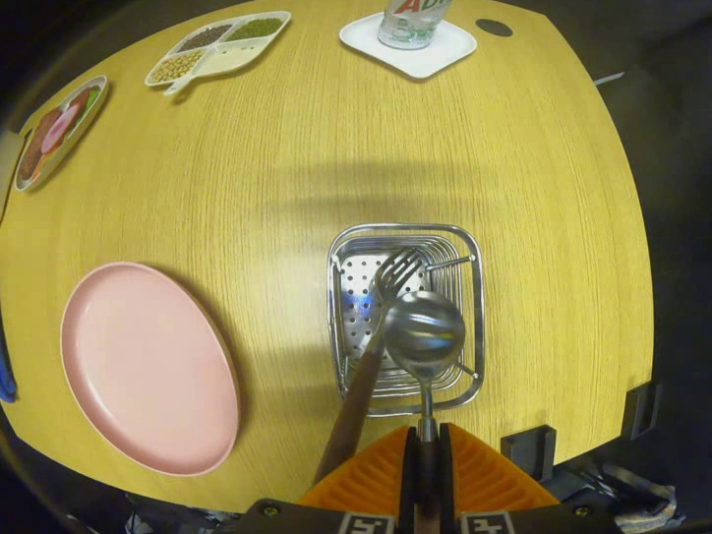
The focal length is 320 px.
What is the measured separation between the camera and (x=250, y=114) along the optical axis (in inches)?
10.68

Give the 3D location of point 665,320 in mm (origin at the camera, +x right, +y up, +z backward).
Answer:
(692, -123, -451)

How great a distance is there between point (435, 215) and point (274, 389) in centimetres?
21.5

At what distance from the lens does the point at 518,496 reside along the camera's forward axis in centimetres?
6.1

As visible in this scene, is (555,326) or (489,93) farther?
(489,93)

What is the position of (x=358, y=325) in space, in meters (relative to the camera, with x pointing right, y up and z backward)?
(0.001, -0.051, -0.242)

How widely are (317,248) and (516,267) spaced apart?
174 millimetres

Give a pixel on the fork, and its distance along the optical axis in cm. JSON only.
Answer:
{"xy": [393, 277], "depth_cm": 24.5}

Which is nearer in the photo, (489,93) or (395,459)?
(395,459)

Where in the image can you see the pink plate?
(149,368)

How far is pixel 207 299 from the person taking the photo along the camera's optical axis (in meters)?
0.25

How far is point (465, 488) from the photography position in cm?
7.3

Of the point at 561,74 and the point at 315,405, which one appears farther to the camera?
the point at 561,74

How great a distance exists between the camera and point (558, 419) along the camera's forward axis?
23.2cm

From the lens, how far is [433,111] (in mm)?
275

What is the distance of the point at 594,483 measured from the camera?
677mm

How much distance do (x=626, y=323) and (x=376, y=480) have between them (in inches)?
13.15

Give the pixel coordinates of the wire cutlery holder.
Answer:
(464,371)

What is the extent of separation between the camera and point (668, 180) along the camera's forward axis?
14.94 inches

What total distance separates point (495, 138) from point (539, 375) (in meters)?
0.27
